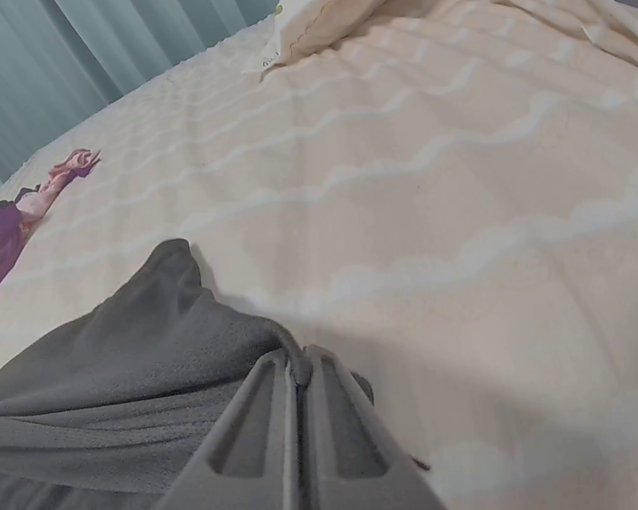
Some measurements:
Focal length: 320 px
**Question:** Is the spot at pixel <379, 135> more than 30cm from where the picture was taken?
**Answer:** no

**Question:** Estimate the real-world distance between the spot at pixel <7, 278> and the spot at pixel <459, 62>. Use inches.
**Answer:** Close to 23.3in.

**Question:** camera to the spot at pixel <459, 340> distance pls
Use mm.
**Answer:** 113mm from the camera.

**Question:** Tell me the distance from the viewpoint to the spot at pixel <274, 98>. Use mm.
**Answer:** Looks like 313mm.

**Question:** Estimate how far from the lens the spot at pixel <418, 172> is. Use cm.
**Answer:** Close to 17.1cm.

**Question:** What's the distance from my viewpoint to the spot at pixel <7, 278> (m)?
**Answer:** About 0.338m from the camera.

